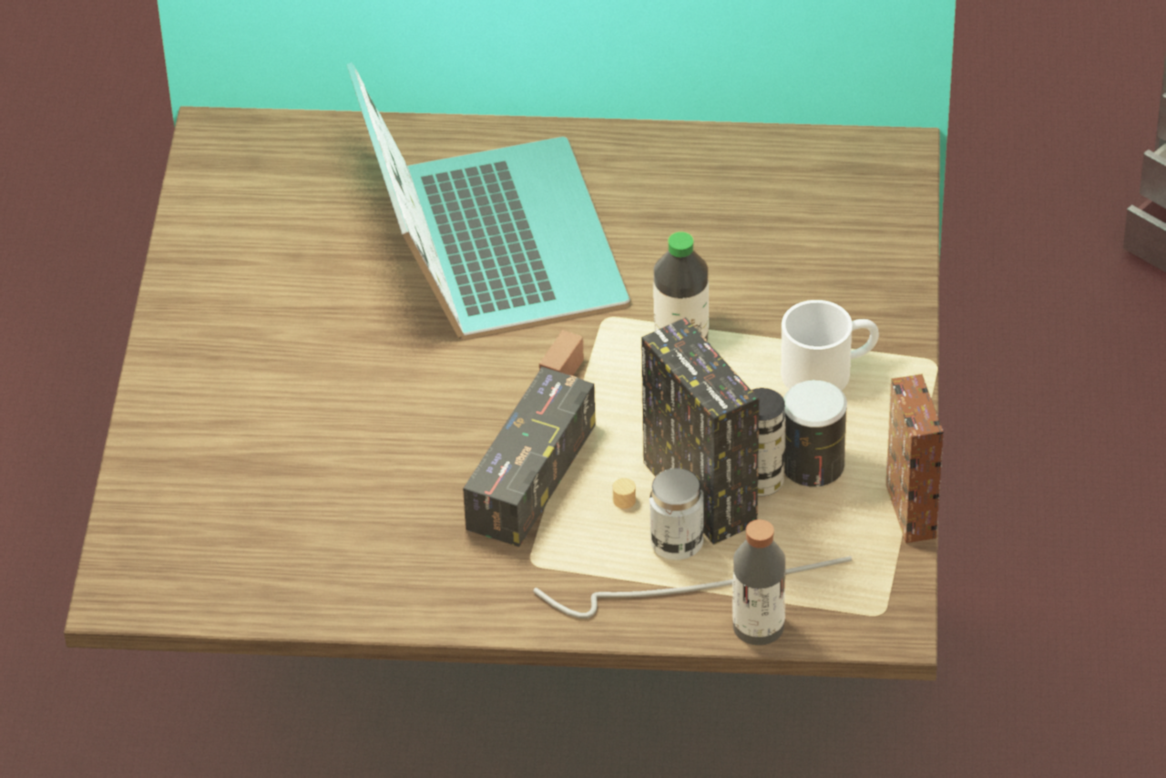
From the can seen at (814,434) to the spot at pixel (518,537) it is 0.4 metres.
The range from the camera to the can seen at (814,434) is 4.3 metres.
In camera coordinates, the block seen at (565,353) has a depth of 4.5 metres.
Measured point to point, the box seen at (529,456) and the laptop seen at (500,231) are 0.5 metres apart.
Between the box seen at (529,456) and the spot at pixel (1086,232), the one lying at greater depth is the spot at pixel (1086,232).
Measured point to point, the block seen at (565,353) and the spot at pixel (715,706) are 1.0 metres apart.
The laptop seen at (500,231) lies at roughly 4.7 metres from the camera.
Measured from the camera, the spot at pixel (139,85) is 6.3 metres away.
